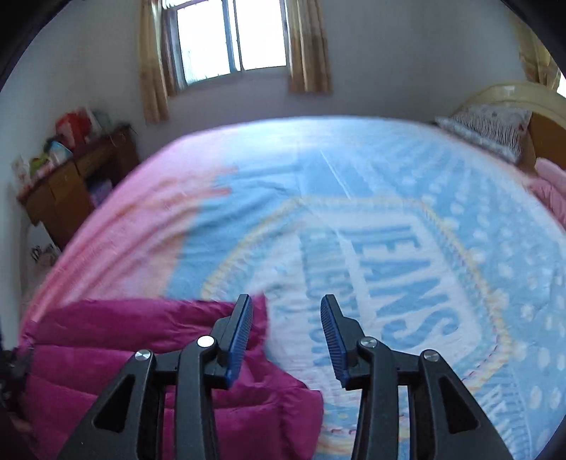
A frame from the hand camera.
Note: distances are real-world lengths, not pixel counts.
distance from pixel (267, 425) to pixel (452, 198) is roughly 18 inches
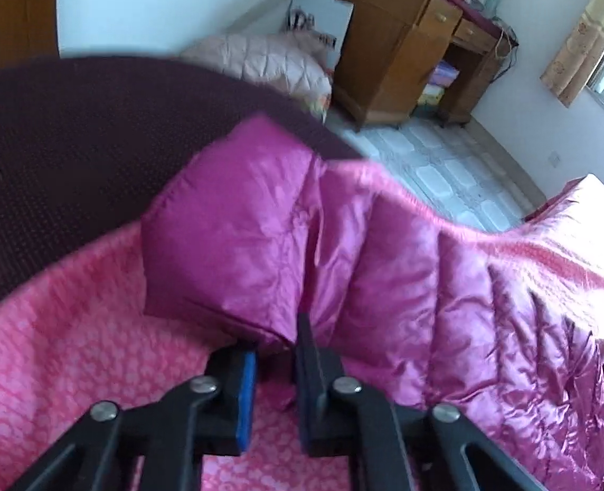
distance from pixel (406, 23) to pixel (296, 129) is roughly 45 inches
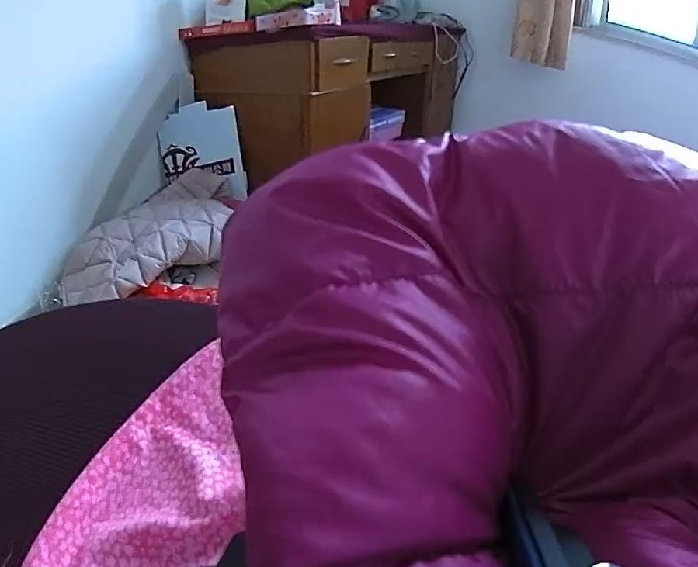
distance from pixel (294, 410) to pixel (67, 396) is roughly 10 inches
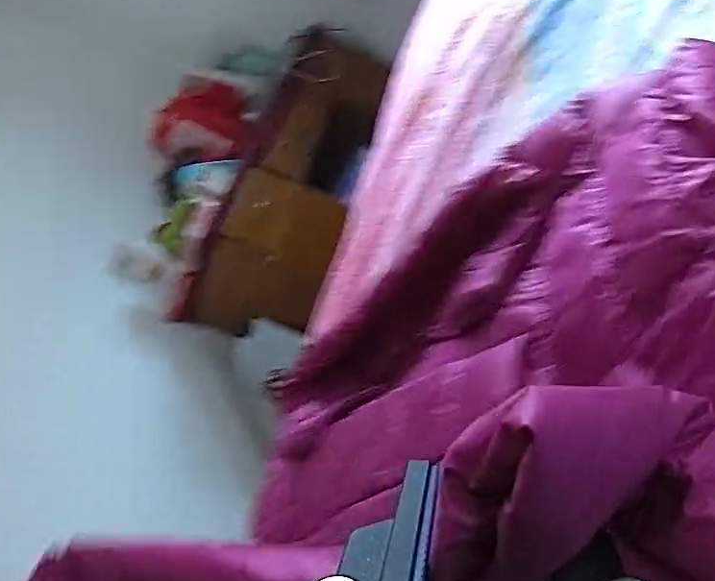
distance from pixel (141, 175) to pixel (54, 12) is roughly 44 inches
